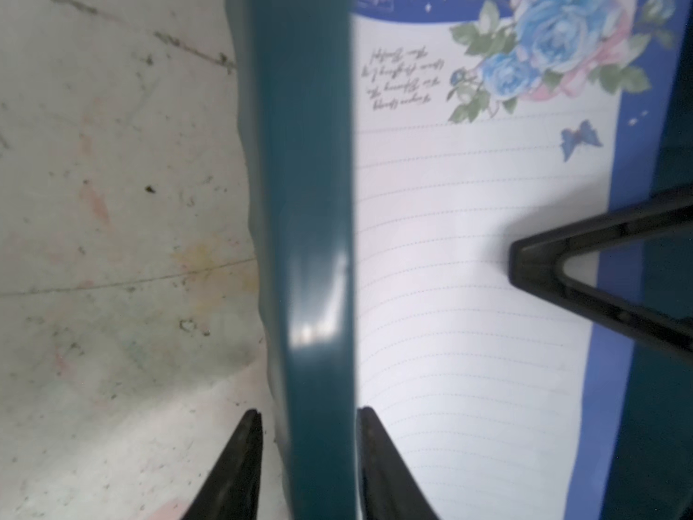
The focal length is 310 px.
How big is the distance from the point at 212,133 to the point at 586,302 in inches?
4.96

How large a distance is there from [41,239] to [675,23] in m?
0.19

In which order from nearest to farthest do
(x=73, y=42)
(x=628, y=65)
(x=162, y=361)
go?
(x=73, y=42)
(x=162, y=361)
(x=628, y=65)

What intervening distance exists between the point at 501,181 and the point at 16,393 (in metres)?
0.16

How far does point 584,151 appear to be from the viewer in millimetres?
123

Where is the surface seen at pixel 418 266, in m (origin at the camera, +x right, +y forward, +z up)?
(0.026, 0.121, -0.002)

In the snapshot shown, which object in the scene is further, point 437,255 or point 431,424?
point 431,424

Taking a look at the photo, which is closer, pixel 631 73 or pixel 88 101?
pixel 88 101

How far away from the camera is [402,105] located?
0.324 ft

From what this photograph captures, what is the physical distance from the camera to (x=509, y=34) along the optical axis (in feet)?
0.34

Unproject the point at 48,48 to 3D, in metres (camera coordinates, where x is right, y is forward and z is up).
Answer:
(-0.065, 0.059, 0.043)

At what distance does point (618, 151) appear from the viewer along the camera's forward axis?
12.3cm

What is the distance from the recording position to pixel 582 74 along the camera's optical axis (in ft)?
0.38

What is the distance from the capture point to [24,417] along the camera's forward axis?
75 millimetres

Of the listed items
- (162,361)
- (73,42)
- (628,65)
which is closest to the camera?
(73,42)

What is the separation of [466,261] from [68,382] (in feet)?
0.44

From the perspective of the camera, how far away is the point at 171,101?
0.244ft

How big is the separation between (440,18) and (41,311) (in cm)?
13.3

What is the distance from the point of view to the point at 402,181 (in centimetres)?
10.7

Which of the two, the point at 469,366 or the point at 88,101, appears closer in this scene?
the point at 88,101

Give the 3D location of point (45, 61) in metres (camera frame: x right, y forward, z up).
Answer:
(-0.066, 0.060, 0.040)

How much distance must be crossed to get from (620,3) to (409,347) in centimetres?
12.6

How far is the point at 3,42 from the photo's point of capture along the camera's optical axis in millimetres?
55
